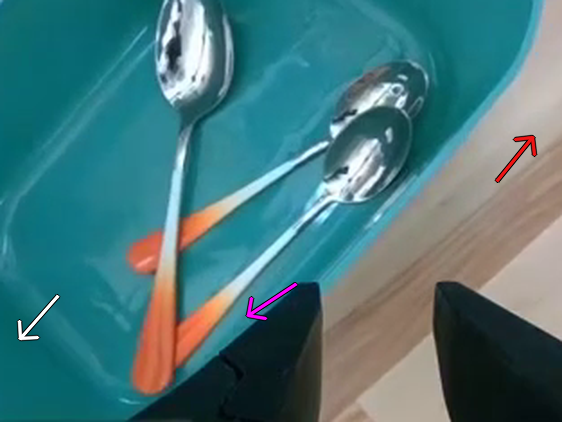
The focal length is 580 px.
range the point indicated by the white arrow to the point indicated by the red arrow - 27.0 cm
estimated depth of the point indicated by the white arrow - 29.9 cm
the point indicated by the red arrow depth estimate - 27.0 cm
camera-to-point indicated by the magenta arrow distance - 29.1 cm
